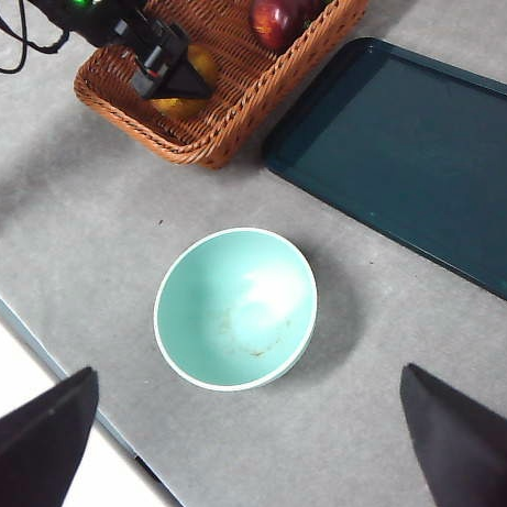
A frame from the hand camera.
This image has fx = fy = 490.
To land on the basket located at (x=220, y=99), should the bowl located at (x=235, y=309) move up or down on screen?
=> Up.
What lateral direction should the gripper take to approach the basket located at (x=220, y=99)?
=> Left.
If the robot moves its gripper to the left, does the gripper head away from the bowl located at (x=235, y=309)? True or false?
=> False.
